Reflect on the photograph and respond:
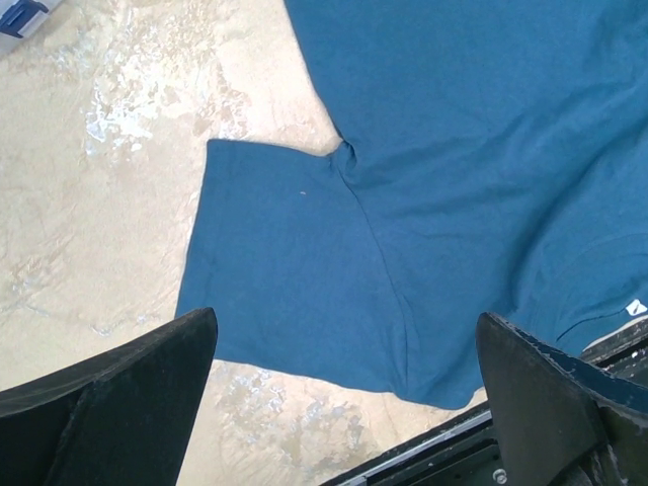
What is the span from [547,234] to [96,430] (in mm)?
338

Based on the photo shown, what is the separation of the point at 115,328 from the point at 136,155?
0.473 ft

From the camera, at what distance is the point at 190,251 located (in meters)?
0.354

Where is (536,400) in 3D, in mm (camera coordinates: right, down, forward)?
(47, 35, 91)

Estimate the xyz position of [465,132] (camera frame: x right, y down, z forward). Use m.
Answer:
(0.108, -0.085, 0.324)

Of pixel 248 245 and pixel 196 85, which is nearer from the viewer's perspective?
pixel 196 85

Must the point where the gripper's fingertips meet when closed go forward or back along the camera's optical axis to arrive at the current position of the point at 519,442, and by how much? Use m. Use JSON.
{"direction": "back", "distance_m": 0.048}

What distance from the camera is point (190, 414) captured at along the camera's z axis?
5.08 inches

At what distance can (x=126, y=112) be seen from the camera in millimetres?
331

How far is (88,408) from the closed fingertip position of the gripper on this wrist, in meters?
0.082

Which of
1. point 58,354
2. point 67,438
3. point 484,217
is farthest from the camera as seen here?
point 58,354

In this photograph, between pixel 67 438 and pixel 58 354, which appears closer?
pixel 67 438

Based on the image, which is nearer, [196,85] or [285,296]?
[196,85]

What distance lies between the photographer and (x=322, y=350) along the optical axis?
37.5cm

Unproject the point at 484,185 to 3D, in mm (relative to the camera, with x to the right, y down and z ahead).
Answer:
(125, -44, 329)

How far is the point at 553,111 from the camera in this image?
31.0 cm

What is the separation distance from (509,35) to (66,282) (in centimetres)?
39.1

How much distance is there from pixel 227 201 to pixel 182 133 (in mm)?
59

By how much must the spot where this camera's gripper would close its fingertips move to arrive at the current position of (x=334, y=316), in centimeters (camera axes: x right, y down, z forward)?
(0.2, 3.6, 21.9)

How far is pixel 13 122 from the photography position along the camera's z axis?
0.334 meters

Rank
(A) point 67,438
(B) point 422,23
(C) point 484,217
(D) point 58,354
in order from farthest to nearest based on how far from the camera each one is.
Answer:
(D) point 58,354
(C) point 484,217
(B) point 422,23
(A) point 67,438

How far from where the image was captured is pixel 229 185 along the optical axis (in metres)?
0.340

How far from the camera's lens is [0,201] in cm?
35.0

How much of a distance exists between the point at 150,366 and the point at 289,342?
27.5 cm

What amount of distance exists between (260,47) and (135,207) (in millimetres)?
153

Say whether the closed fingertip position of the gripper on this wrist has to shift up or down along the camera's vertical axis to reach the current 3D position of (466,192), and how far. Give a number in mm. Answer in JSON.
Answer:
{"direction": "up", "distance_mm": 64}

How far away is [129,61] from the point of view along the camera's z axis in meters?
0.322
